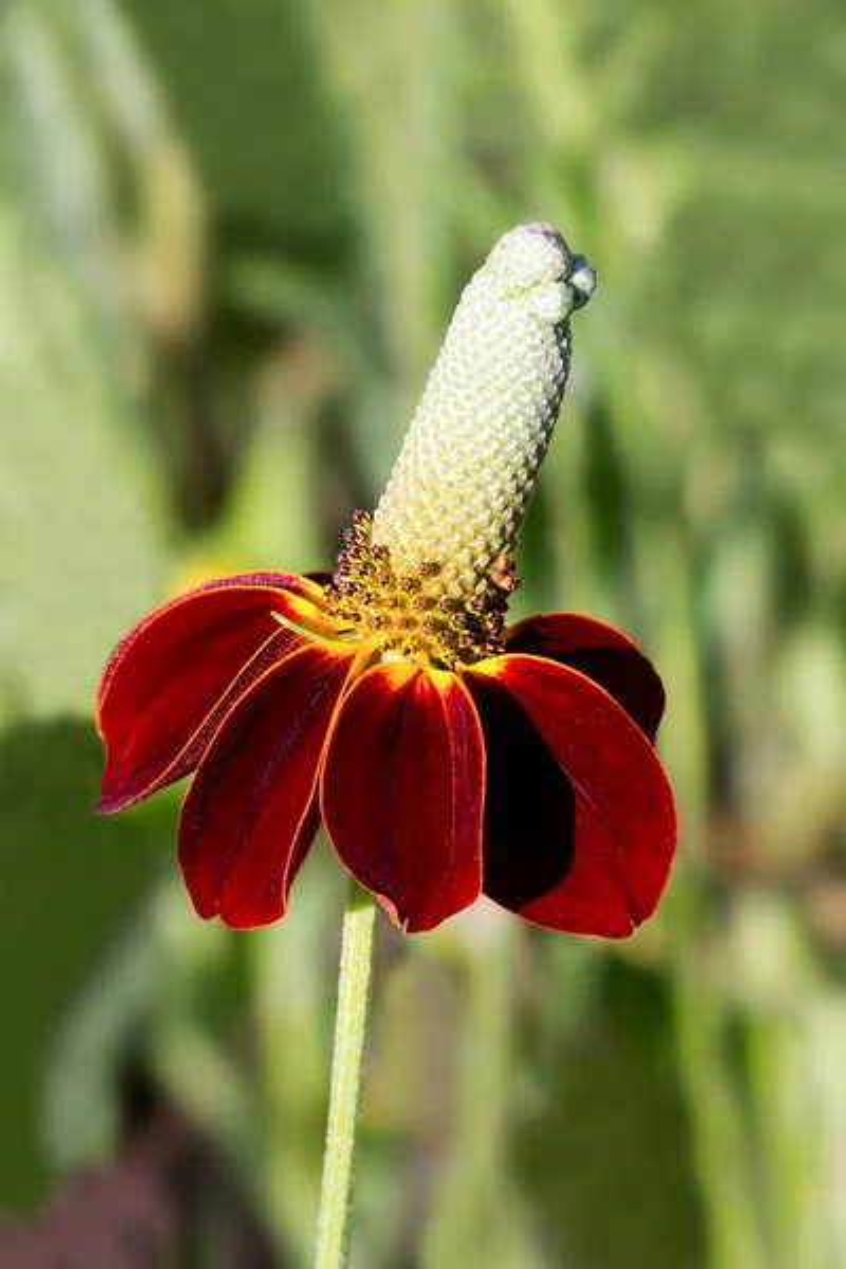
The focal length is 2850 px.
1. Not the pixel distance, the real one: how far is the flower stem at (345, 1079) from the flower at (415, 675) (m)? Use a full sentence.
In the real scene, the flower stem at (345, 1079) and the flower at (415, 675) are separated by 0.031 metres, point to point.
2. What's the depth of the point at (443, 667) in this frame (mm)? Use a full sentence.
Relative to the camera, the point at (443, 667) sits at a depth of 181 millimetres.
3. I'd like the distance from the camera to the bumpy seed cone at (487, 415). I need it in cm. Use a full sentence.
The distance from the camera to the bumpy seed cone at (487, 415) is 17.8 centimetres.
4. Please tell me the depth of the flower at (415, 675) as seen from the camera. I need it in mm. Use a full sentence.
The flower at (415, 675) lies at roughly 178 millimetres from the camera.
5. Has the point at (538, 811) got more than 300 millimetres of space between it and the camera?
No
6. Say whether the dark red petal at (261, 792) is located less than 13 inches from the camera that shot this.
Yes
